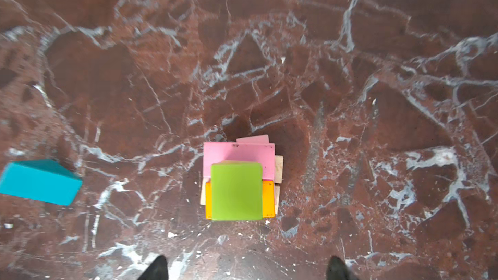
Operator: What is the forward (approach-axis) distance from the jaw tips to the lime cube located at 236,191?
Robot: About 5.3 cm
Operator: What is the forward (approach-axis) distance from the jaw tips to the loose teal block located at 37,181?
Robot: About 11.9 cm
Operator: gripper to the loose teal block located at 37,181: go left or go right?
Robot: Left
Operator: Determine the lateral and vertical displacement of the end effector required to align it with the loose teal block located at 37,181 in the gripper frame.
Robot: Left 19.5 cm, then down 4.9 cm
